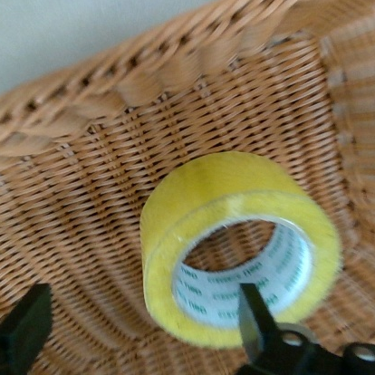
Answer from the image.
the white printed core at [294, 268] distance along gripper axis = 0.049 m
required lateral move for the white printed core at [294, 268] = right
